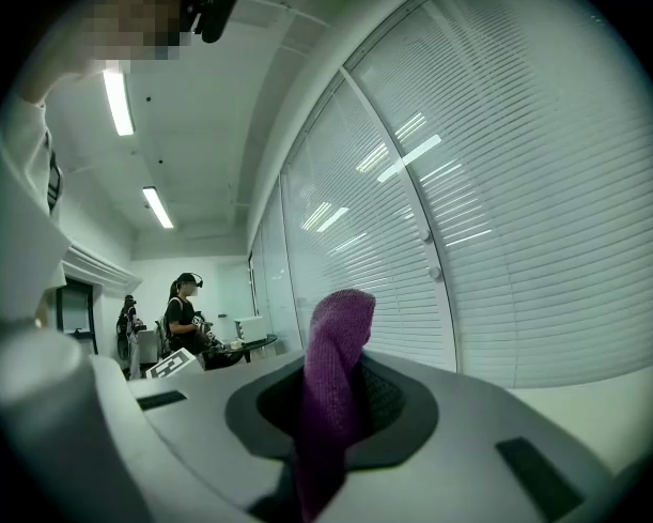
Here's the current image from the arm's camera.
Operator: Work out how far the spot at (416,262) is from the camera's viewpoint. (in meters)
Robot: 0.448 metres or so.
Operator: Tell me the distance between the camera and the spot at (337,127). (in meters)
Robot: Roughly 0.774 metres from the viewpoint.
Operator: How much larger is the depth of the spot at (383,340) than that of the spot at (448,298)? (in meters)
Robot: The spot at (383,340) sits 0.207 metres further back.
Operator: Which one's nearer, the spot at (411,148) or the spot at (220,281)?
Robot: The spot at (411,148) is nearer the lens.
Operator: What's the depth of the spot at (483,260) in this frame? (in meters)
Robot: Close to 0.291 metres.
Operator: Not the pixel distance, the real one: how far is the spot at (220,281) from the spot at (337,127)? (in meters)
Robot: approx 4.222 metres
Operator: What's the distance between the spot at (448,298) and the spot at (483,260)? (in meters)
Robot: About 0.130 metres apart.
